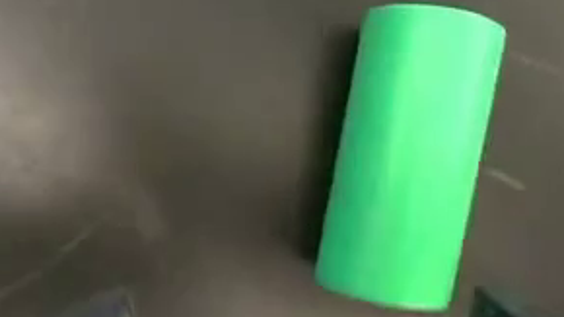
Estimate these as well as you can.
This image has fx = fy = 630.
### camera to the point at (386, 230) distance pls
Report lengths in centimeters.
13.7

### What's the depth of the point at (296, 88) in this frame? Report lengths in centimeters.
16.8

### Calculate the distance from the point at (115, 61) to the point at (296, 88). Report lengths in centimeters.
4.7

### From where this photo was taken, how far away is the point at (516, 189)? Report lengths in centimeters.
18.1

